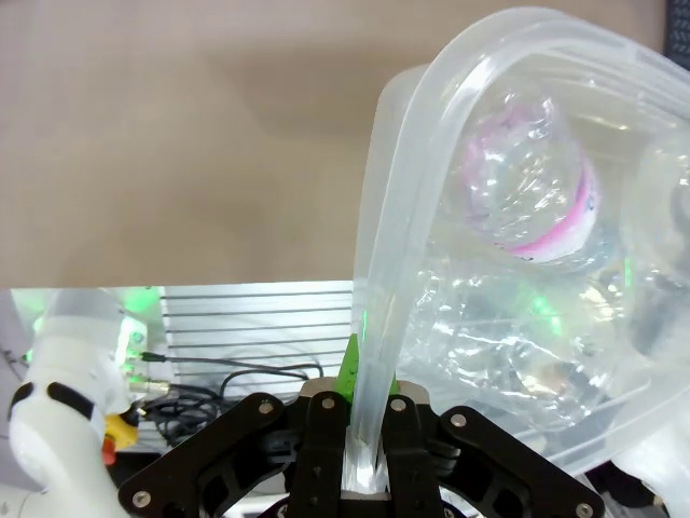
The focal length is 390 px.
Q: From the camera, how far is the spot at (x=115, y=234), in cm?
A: Roughly 29.9 cm.
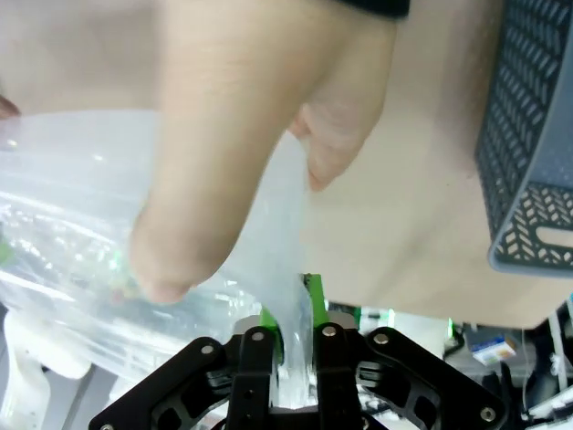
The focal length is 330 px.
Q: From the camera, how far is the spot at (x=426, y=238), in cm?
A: Roughly 39.1 cm.
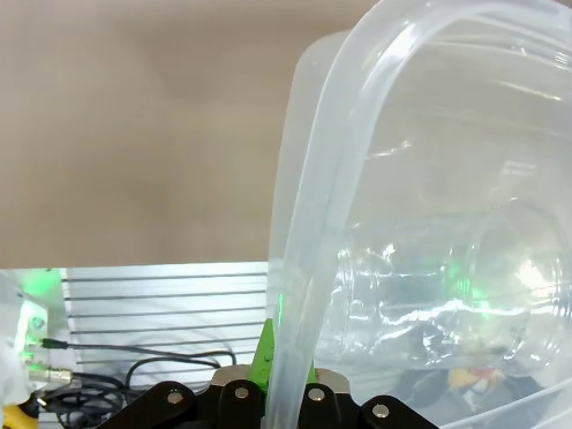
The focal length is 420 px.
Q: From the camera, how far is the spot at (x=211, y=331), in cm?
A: Roughly 59.0 cm.
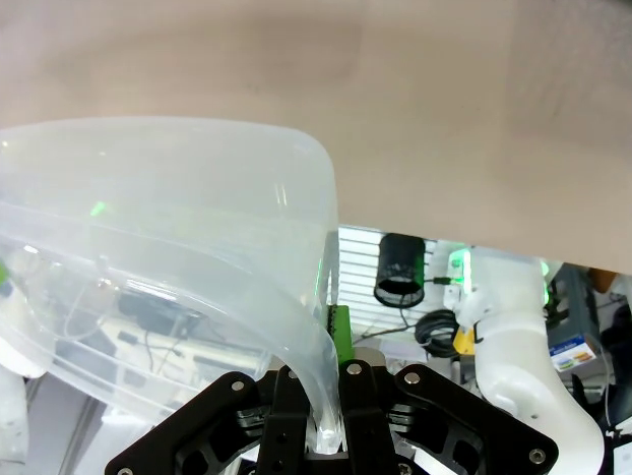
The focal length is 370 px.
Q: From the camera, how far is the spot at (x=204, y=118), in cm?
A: Roughly 33.7 cm.
